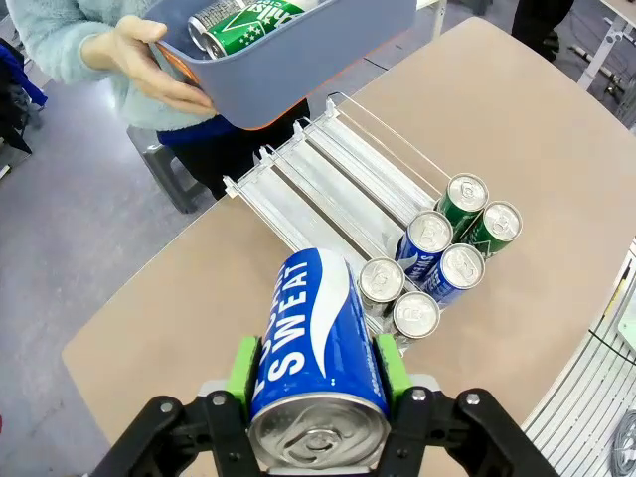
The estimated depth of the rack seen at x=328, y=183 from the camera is 571 millimetres.
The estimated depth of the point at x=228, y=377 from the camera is 484 millimetres.
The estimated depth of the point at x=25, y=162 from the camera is 1834 millimetres.
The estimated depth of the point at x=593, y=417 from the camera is 515 millimetres.
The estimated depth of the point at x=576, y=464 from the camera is 486 millimetres.
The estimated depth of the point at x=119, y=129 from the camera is 1825 millimetres.
